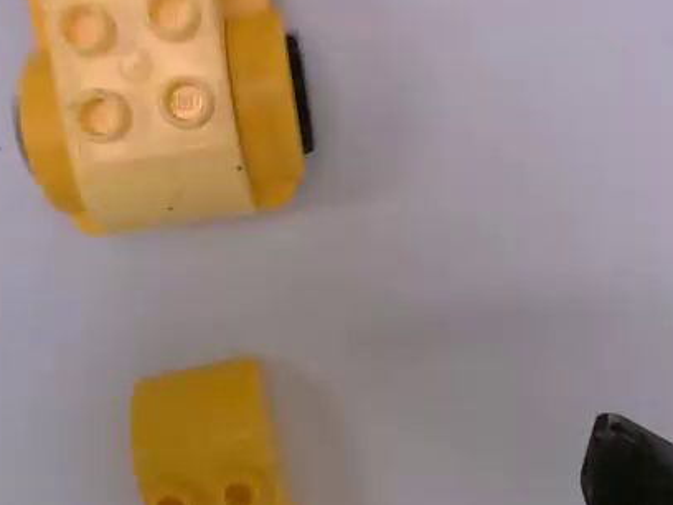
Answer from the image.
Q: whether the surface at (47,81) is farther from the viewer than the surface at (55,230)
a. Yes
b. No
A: b. No
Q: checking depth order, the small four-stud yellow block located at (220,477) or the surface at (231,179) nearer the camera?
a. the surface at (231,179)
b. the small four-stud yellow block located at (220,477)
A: a. the surface at (231,179)
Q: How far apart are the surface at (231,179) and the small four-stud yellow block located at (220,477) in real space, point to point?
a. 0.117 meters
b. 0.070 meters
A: b. 0.070 meters
